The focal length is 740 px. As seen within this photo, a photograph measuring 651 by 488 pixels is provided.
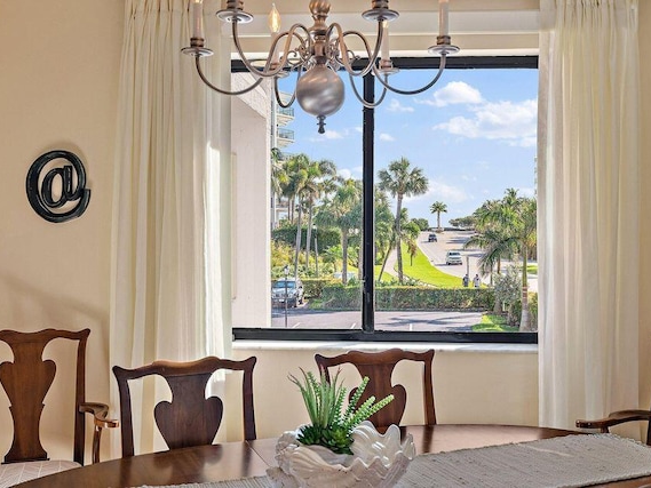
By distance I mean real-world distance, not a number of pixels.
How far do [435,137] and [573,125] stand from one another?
0.76 meters

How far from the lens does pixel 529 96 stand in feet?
12.5

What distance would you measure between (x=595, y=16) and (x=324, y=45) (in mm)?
1850

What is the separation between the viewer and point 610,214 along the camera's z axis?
3319mm

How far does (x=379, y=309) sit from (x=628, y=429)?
133 centimetres

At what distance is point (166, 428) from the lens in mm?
2436

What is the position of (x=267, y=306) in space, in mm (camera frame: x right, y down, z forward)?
(-310, 335, 3927)

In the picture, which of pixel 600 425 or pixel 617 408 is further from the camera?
pixel 617 408

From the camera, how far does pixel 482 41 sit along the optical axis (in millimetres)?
3663

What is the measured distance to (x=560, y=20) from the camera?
3.34m

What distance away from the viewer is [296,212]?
12.9 ft

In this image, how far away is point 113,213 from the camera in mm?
3462

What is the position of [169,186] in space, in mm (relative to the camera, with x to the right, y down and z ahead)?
(-723, -266, 3437)

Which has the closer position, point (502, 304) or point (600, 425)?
point (600, 425)

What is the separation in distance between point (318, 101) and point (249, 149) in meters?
2.06

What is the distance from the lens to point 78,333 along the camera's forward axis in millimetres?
3227

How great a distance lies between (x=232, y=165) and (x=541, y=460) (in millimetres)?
2385

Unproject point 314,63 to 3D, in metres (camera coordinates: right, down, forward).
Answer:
(-0.03, -0.50, 2.05)

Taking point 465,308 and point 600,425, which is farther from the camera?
point 465,308

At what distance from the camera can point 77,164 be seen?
358cm

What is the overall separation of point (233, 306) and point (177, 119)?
3.49 feet
